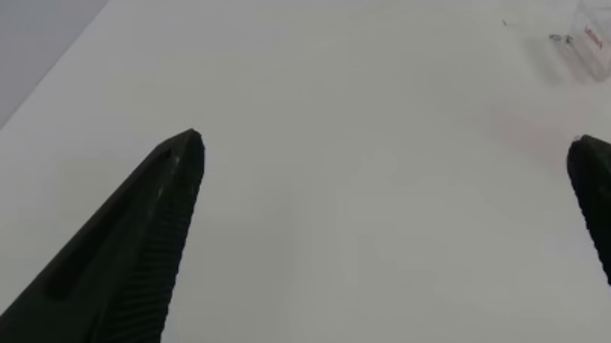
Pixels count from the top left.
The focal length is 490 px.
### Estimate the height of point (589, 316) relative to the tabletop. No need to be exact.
0 millimeters

